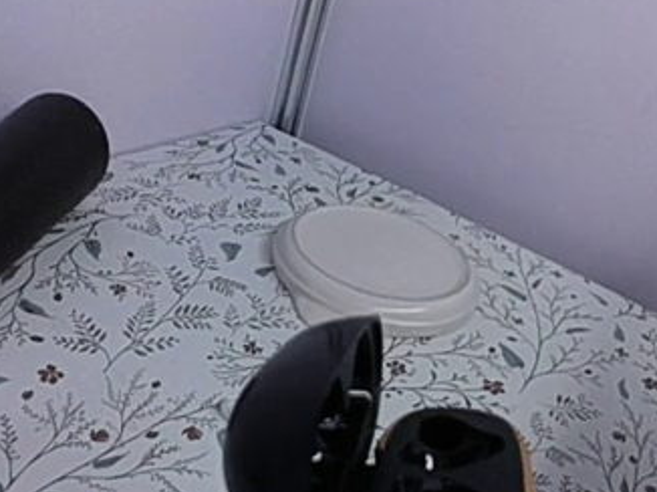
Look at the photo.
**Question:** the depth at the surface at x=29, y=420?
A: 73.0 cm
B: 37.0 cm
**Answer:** B: 37.0 cm

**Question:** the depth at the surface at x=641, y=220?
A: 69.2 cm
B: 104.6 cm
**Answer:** A: 69.2 cm

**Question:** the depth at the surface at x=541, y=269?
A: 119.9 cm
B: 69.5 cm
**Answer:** B: 69.5 cm

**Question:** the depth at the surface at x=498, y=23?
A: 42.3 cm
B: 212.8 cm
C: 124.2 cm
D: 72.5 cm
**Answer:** D: 72.5 cm

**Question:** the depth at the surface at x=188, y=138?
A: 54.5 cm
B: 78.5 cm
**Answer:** B: 78.5 cm

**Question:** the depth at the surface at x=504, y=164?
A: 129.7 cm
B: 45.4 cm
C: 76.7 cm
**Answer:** C: 76.7 cm

